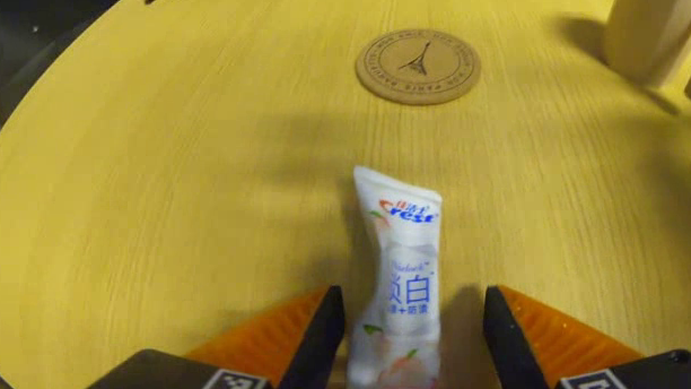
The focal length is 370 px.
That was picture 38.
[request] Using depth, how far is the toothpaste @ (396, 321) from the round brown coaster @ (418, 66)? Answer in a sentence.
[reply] It's about 0.194 meters.
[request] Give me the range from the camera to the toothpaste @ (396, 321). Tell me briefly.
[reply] 0.130 meters from the camera.
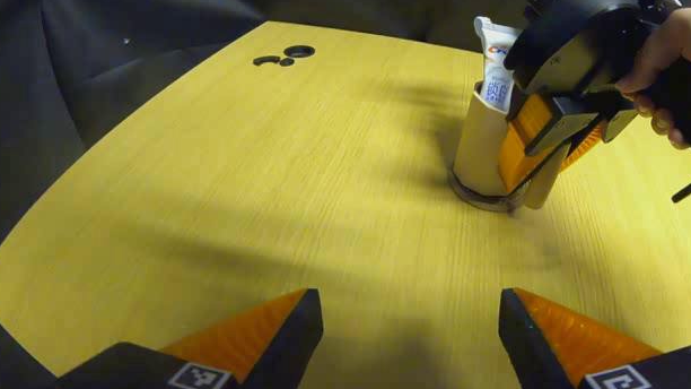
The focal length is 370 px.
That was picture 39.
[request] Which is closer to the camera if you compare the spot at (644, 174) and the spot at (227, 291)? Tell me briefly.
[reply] The spot at (227, 291).
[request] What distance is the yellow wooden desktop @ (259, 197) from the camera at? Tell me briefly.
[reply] Somewhere near 0.341 meters.
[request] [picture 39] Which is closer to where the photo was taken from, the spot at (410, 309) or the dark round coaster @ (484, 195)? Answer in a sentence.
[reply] The spot at (410, 309) is nearer the lens.
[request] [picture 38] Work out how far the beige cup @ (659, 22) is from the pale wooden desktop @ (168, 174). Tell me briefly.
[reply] Just about 0.355 meters.
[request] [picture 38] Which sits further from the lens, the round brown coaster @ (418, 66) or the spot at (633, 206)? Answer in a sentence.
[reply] The round brown coaster @ (418, 66) is deeper.
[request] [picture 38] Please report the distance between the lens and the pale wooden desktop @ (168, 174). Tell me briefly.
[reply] 0.214 meters, roughly.
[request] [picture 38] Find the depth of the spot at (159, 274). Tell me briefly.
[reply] About 0.178 meters.
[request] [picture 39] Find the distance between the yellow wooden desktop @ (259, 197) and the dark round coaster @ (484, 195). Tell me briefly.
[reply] Somewhere around 0.216 meters.
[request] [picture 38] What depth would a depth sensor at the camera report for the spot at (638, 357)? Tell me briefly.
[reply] About 0.074 meters from the camera.
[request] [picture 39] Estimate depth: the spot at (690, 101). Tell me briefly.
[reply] Approximately 0.133 meters.
